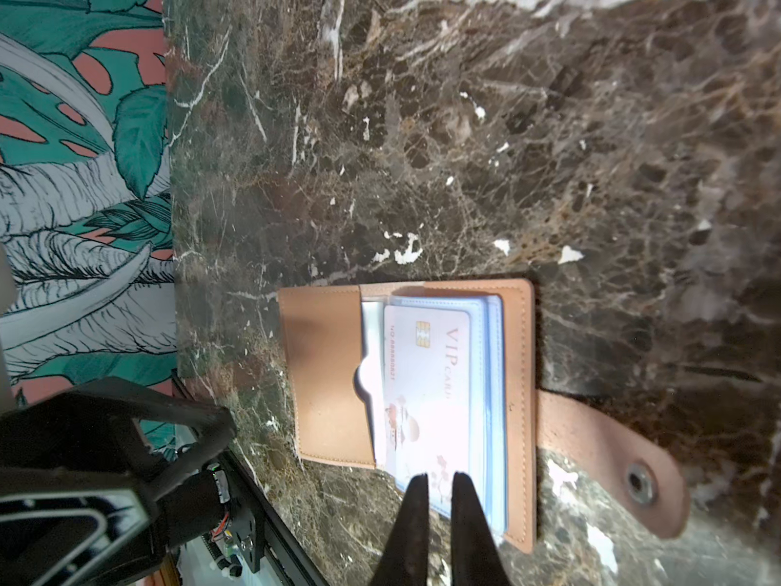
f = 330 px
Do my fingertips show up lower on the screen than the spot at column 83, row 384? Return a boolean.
true
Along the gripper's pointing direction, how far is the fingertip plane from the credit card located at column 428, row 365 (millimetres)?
66 mm
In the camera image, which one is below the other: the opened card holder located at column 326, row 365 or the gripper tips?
the gripper tips
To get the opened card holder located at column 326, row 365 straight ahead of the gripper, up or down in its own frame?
down
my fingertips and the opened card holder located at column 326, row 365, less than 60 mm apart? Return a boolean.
false
